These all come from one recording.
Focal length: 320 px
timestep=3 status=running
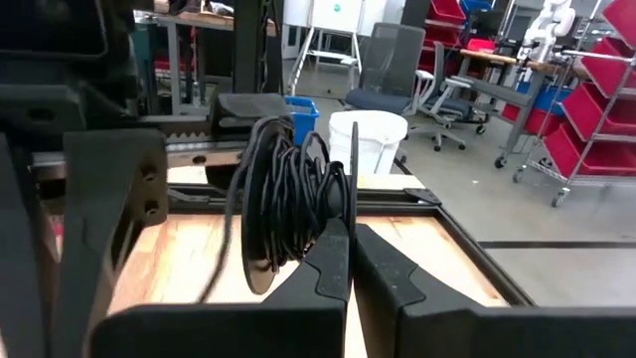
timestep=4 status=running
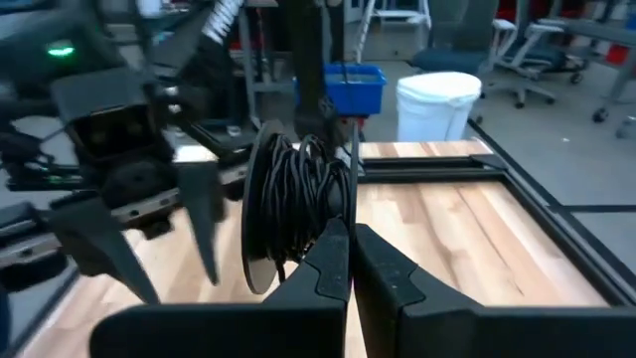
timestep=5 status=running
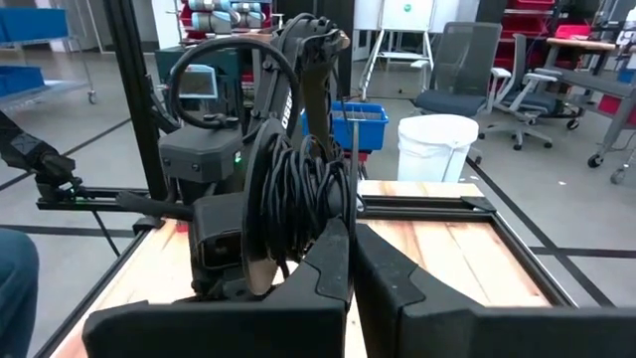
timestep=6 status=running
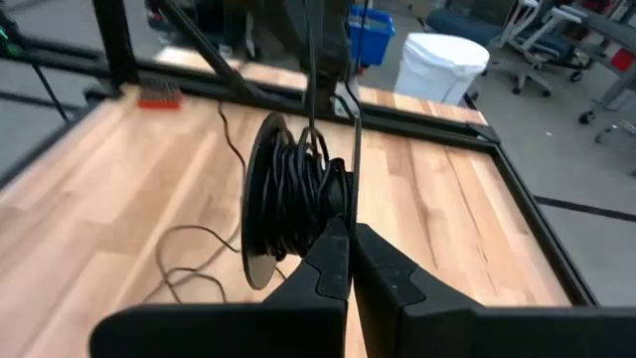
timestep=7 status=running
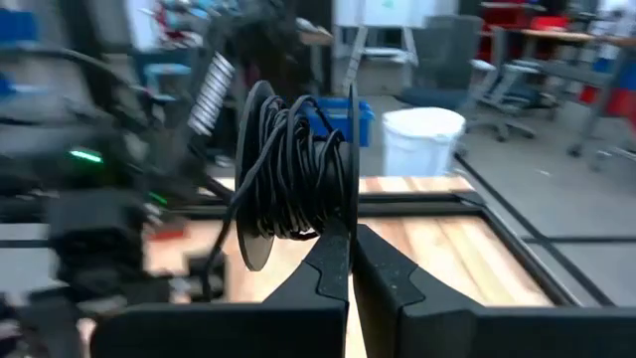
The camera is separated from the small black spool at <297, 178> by 13 cm.
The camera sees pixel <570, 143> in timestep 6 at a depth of 244 cm.
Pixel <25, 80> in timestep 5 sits 333 cm from the camera.
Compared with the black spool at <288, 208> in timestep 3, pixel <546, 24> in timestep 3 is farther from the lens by 256 cm.
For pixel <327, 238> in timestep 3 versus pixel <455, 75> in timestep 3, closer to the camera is pixel <327, 238> in timestep 3.
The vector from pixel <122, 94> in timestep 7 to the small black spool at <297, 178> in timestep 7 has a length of 58 cm.
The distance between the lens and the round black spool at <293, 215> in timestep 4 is 13 cm.
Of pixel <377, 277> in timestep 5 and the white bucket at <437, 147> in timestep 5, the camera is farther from the white bucket at <437, 147> in timestep 5.
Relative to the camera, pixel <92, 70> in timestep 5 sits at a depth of 508 cm.
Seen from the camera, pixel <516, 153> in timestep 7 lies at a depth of 287 cm.
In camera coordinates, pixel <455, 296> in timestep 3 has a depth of 6 cm.
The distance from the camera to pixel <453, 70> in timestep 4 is 235 cm.
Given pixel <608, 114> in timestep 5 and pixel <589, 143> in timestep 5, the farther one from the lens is pixel <589, 143> in timestep 5.
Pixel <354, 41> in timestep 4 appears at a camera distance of 448 cm.
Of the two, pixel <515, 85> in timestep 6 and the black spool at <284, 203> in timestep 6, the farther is pixel <515, 85> in timestep 6.
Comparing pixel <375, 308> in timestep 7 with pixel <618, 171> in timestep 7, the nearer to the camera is pixel <375, 308> in timestep 7.
